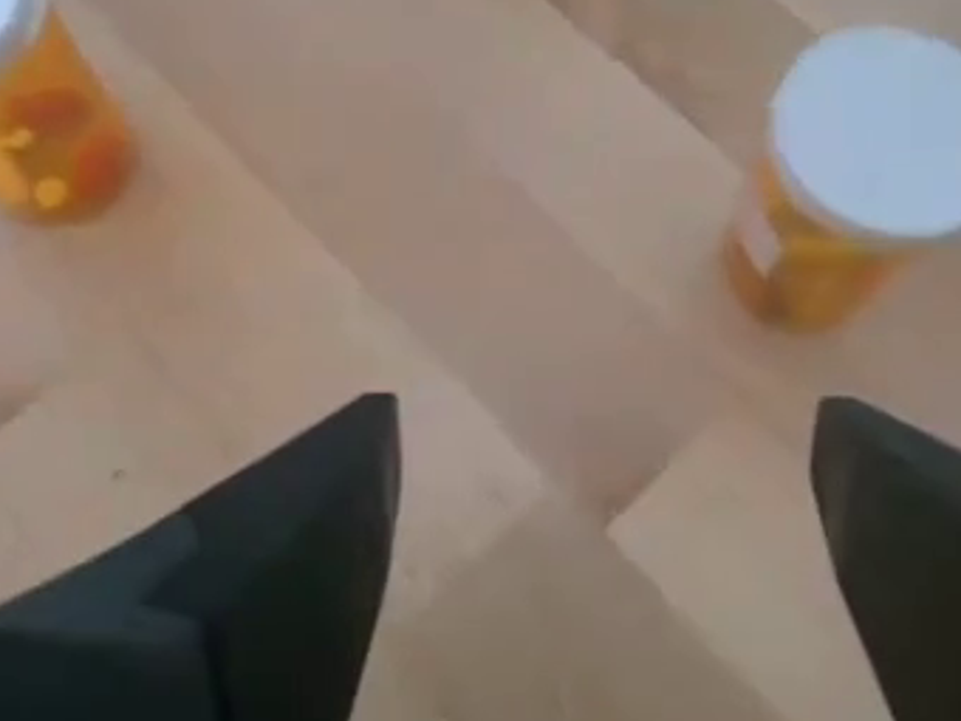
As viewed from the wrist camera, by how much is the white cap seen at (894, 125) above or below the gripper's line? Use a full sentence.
The tool-frame vertical offset from the gripper line to the white cap seen at (894, 125) comes out to 26 mm up.
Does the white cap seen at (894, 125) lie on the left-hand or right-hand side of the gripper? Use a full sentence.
To reach the white cap seen at (894, 125), the hand has to go right.
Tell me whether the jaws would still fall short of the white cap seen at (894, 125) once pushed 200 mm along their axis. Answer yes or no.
no
